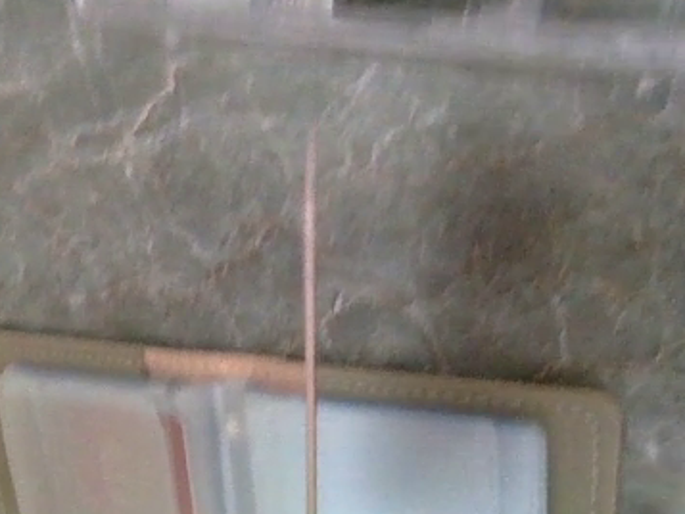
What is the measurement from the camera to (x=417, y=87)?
0.453 ft

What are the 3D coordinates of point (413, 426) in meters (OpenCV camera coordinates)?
(0.014, 0.034, 0.150)

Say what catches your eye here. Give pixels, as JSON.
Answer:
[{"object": "red card", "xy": [309, 346]}]

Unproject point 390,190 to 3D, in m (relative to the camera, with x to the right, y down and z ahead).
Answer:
(0.009, -0.012, 0.144)

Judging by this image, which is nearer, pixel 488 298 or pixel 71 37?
pixel 488 298

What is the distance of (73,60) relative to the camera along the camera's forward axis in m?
0.167

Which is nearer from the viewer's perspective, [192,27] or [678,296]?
[678,296]

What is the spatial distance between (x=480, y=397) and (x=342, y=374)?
0.029 meters

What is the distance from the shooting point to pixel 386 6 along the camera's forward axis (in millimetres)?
138

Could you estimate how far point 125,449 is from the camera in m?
0.183

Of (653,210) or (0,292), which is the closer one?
(653,210)

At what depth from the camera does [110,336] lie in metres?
0.178

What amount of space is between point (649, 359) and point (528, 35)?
0.059 meters

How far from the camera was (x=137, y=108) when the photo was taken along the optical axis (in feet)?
0.534

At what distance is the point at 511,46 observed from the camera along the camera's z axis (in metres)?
0.131

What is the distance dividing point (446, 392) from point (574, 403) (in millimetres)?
24

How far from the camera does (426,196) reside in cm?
14.1

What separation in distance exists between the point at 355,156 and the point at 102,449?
0.102 metres
